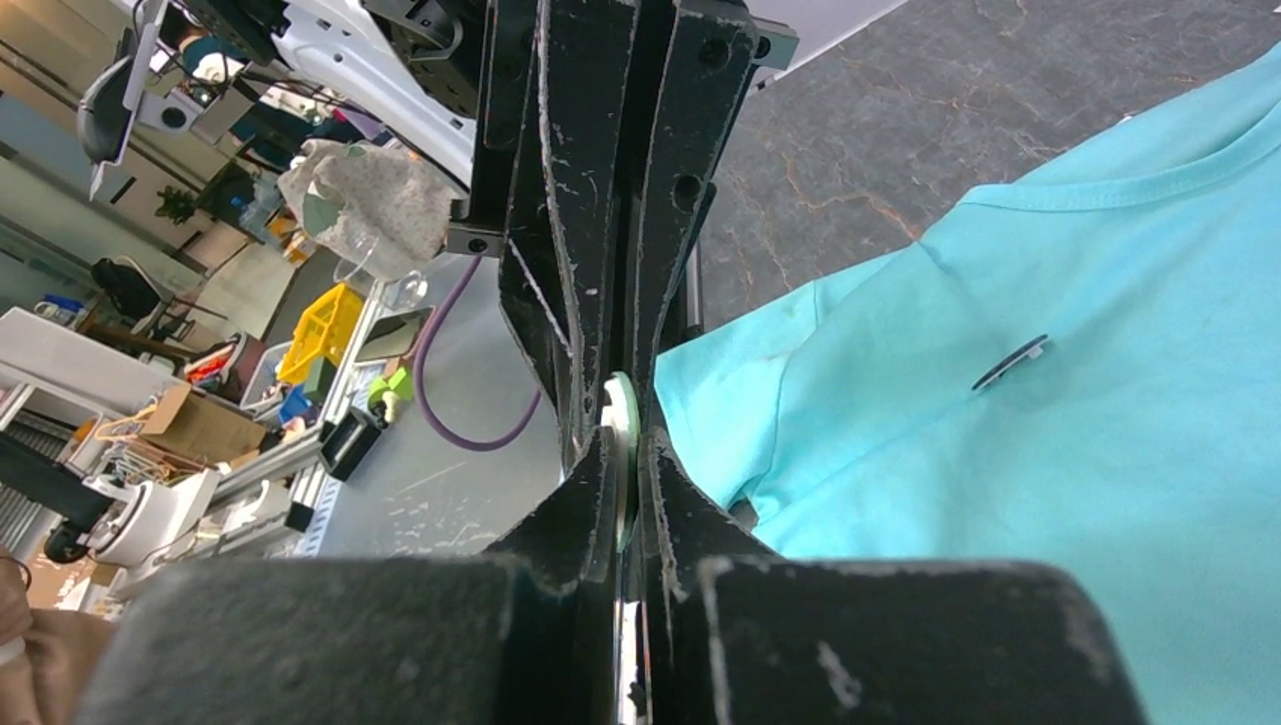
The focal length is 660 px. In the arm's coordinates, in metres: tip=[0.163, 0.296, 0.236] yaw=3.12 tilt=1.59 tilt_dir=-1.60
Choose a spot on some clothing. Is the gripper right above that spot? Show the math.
Clothing: at (1095, 467)
Spot straight below the gripper: (917, 671)
Gap right in the picture ≈ 0.099 m
Gap up in the picture ≈ 0.071 m
Picture right, in the arm's axes = (cos(yaw), sin(yaw)) = (cos(3.12), sin(3.12)) = (-1.000, 0.022)
Picture up, in the arm's axes = (-sin(yaw), cos(yaw)) = (-0.022, -1.000)
Move = gap right * picture right + gap up * picture up = 0.099 * (-1.000, 0.022) + 0.071 * (-0.022, -1.000) = (-0.101, -0.069) m
New position = tip + move = (0.163, 0.296) + (-0.101, -0.069) = (0.062, 0.227) m
Length of the move = sqrt((-0.101)^2 + (-0.069)^2) = 0.122 m
Lined up (within 0.02 m)? 0.122 >= 0.02, so no
